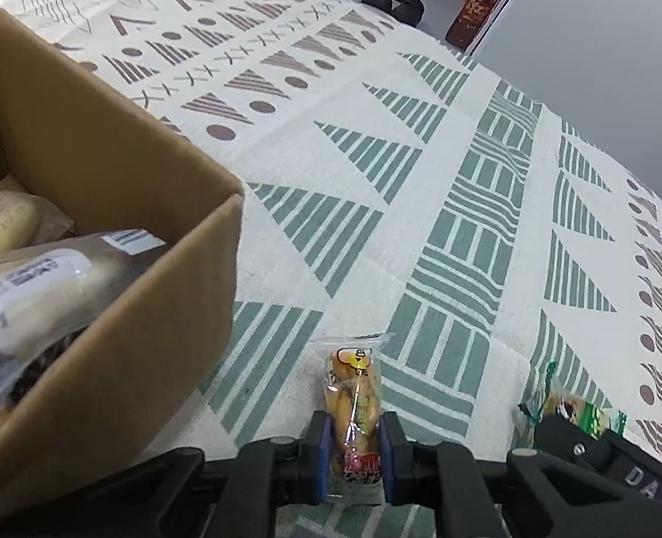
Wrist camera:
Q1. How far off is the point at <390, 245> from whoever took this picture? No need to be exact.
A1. 9 in

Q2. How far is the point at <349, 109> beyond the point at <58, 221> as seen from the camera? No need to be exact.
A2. 6 in

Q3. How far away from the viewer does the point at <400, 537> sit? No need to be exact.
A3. 6 in

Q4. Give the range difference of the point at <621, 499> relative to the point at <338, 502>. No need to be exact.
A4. -3 in

